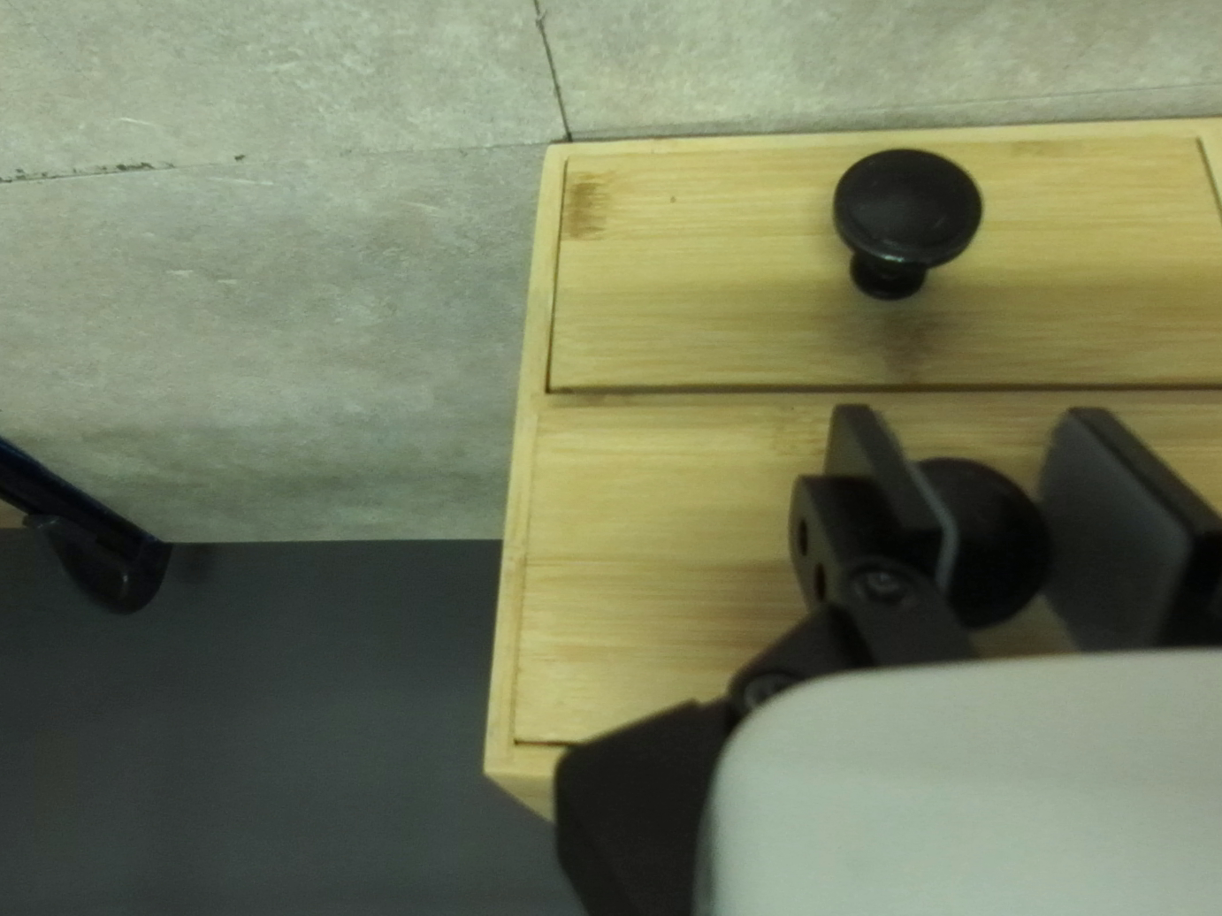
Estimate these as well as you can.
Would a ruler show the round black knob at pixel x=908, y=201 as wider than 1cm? yes
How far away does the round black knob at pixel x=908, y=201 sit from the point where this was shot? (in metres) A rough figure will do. 0.20m
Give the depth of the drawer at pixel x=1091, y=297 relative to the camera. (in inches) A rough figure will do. 8in
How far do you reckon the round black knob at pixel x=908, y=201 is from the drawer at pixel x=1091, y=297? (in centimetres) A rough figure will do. 5cm
